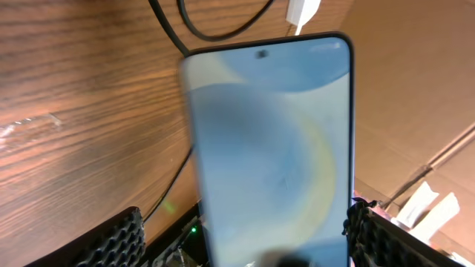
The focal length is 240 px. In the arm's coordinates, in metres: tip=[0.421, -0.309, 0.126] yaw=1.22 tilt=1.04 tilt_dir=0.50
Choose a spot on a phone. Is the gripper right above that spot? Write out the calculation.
Phone: pixel (269, 87)
Going straight down, the gripper lands at: (51, 65)
Gap right in the picture ≈ 0.052 m
Gap up in the picture ≈ 0.014 m (measured in the arm's xy plane; from this camera angle, the point appears below the landing spot)
Picture right, in the arm's axes = (cos(yaw), sin(yaw)) = (cos(1.22), sin(1.22)) = (0.344, 0.939)
Picture up, in the arm's axes = (-sin(yaw), cos(yaw)) = (-0.939, 0.344)
Move = gap right · picture right + gap up · picture up = 0.052 · (0.344, 0.939) + 0.014 · (-0.939, 0.344) = (0.005, 0.054) m
Target = tip + move = (0.421, -0.309) + (0.005, 0.054) = (0.426, -0.255) m
Length of the move = √(0.005² + 0.054²) = 0.054 m
Lined up (within 0.02 m)? 0.054 ≥ 0.02, so no
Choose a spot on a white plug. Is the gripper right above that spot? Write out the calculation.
White plug: pixel (295, 15)
Going straight down, the gripper lands at: (51, 65)
Gap right in the picture ≈ 0.284 m
Gap up in the picture ≈ -0.118 m (measured in the arm's xy plane; from this camera angle, the point appears above the landing spot)
Picture right, in the arm's axes = (cos(yaw), sin(yaw)) = (cos(1.22), sin(1.22)) = (0.344, 0.939)
Picture up, in the arm's axes = (-sin(yaw), cos(yaw)) = (-0.939, 0.344)
Move = gap right · picture right + gap up · picture up = 0.284 · (0.344, 0.939) + (-0.118) · (-0.939, 0.344) = (0.208, 0.226) m
Target = tip + move = (0.421, -0.309) + (0.208, 0.226) = (0.629, -0.083) m
Length of the move = √(0.208² + 0.226²) = 0.307 m
Lined up (within 0.02 m)? 0.307 ≥ 0.02, so no
